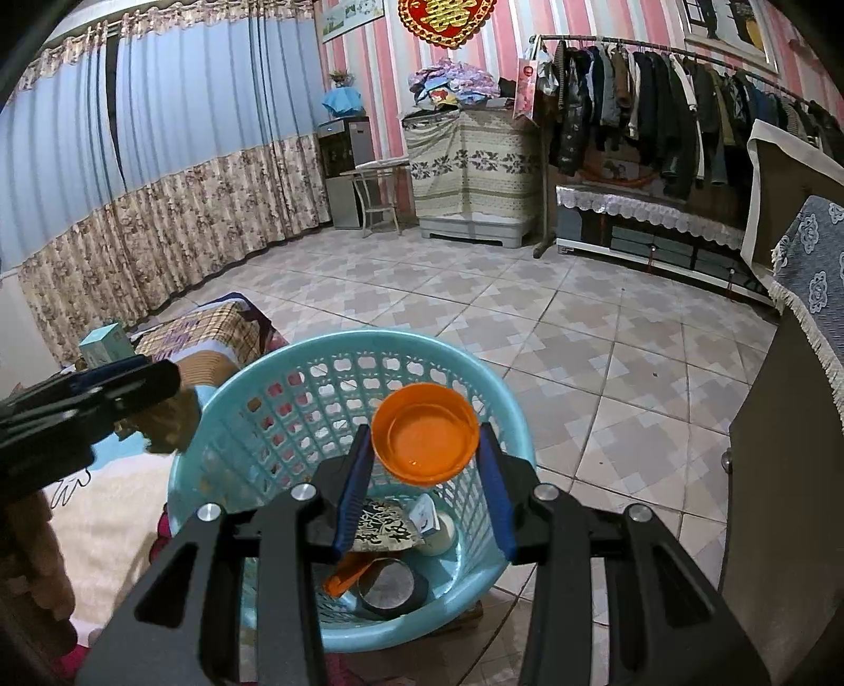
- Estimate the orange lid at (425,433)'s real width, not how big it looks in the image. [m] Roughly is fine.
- Around 0.04 m.
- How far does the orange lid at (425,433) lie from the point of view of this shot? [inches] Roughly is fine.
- Around 5 in.
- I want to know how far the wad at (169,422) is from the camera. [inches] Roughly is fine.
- Around 5 in.
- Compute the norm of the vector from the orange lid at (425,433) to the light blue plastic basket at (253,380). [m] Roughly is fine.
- Around 0.20 m.
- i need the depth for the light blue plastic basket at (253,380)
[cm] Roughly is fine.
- Around 26 cm.
